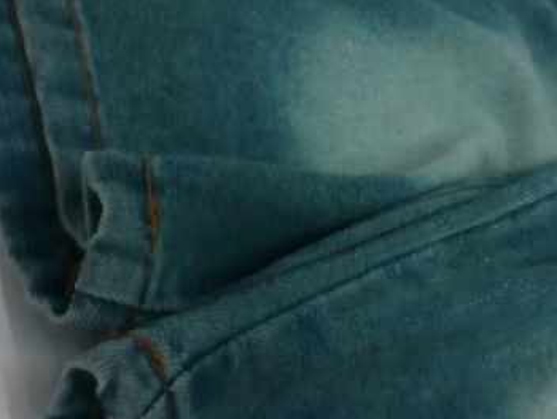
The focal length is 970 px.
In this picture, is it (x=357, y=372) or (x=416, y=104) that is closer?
(x=357, y=372)

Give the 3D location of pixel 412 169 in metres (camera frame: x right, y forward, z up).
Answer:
(0.043, 0.307, 0.013)

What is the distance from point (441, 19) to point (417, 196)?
0.105 metres

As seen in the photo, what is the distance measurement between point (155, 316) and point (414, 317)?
0.236 feet

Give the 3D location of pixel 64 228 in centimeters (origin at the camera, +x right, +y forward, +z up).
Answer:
(-5.1, 23.1, -0.4)

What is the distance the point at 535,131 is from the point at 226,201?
161mm

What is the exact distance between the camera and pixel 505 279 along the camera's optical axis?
0.274 meters

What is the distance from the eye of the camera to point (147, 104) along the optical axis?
0.262 meters

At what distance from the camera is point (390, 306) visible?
0.250m

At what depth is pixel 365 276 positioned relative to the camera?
249 millimetres

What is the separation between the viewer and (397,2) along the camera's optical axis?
34.5 cm

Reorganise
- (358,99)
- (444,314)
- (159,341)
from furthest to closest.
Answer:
1. (358,99)
2. (444,314)
3. (159,341)

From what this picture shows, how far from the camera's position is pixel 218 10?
295 millimetres

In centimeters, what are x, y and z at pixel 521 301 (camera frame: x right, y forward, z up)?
(6.9, 27.5, -2.6)

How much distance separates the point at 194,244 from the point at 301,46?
0.105m

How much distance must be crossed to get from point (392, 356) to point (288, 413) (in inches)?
1.36

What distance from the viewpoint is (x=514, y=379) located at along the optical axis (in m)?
0.272

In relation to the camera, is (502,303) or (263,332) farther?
(502,303)

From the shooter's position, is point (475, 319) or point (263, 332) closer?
point (263, 332)

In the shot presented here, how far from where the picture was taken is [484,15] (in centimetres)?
36.9

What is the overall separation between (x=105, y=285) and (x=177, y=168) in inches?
1.23

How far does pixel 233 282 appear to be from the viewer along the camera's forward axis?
0.233 meters

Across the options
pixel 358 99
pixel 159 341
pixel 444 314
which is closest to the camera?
pixel 159 341
